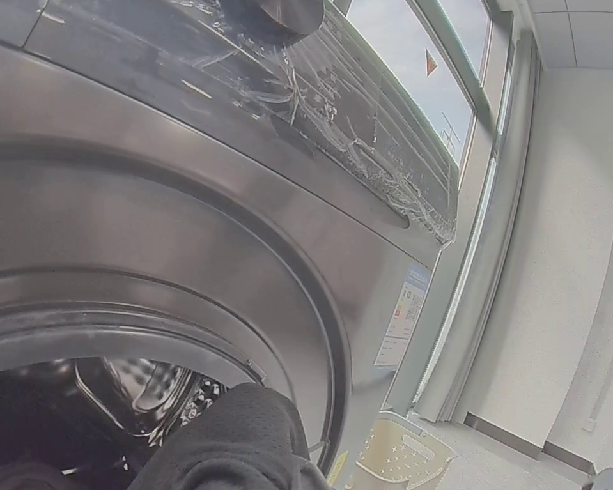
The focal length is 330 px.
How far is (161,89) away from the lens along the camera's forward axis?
0.124 m

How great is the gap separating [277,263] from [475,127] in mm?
2246

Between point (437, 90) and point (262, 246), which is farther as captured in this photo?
point (437, 90)

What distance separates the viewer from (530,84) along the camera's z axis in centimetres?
203.6

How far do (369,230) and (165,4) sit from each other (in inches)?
7.51

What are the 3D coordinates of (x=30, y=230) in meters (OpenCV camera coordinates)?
(-0.108, -0.008, 0.105)

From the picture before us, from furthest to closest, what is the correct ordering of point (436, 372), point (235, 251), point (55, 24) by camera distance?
point (436, 372) → point (235, 251) → point (55, 24)

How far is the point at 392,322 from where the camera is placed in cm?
31.0

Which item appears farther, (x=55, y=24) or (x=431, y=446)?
(x=431, y=446)

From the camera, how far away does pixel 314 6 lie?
157mm

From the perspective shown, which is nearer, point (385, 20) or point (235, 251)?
point (235, 251)

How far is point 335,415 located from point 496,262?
211.2 centimetres

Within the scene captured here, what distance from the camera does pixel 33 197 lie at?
0.337ft

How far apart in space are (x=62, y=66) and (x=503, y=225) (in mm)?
2355

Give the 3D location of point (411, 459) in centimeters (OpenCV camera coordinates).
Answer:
(32.1, 61.1, 83.2)

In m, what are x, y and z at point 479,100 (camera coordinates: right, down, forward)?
(1.091, -0.917, 1.919)

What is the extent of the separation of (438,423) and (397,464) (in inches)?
55.56

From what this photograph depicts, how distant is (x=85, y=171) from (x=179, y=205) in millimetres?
45

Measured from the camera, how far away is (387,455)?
2.881 ft

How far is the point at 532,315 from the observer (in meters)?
1.932

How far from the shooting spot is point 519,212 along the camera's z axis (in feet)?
6.792

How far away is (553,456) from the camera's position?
1.853 m

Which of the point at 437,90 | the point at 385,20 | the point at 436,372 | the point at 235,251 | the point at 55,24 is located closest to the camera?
the point at 55,24
